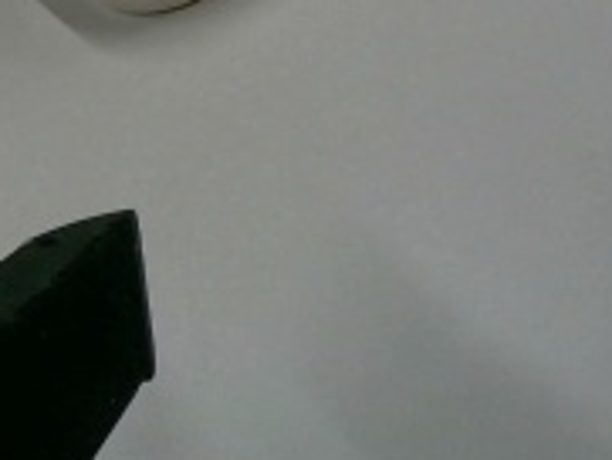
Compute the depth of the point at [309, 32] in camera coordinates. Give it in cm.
18.3 cm

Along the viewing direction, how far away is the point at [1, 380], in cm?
6.8 cm

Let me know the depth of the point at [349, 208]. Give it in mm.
147 mm

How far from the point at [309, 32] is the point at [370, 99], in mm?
32 mm

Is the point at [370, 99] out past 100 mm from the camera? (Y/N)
Y

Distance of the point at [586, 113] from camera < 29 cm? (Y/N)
Y

